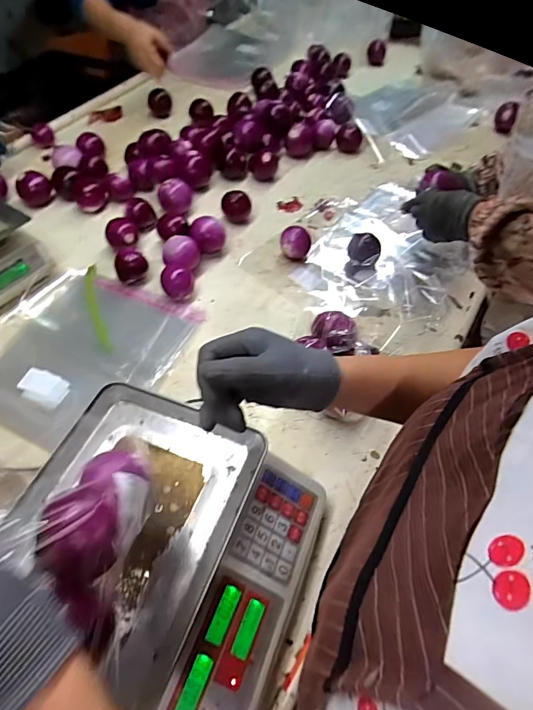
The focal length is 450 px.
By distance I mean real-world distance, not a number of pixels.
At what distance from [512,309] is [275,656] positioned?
0.649 m

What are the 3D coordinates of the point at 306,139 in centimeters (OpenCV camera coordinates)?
(9.7, -51.8, 106.7)

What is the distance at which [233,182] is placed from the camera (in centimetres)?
105.9

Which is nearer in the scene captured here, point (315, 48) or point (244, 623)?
point (244, 623)

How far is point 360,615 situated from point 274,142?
40.54 inches

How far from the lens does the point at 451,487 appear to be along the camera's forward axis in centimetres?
24.9

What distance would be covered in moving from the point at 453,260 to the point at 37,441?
808mm

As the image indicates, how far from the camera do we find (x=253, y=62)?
1.650 m

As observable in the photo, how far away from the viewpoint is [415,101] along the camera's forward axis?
1189 mm

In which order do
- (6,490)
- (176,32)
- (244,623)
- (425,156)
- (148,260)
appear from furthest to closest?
(176,32), (425,156), (148,260), (6,490), (244,623)

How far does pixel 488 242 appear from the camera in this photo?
2.167ft

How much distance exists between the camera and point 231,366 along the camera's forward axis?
0.326 metres

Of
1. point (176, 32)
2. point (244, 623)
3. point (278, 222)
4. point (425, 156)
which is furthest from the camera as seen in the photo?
point (176, 32)

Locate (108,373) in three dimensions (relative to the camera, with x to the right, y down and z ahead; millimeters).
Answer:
(-266, 30, 746)

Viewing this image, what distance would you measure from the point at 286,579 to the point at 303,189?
0.810 metres

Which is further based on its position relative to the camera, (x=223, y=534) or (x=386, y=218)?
(x=386, y=218)

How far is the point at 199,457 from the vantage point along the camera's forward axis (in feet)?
1.784

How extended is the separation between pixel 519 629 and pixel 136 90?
140.5 cm

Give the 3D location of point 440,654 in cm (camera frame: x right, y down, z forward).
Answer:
(7.3, 12.6, 18.8)

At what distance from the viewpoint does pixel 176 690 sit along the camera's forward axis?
1.400 ft

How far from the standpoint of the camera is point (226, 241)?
89.6cm

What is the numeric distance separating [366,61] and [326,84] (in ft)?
0.718

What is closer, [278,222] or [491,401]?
[491,401]
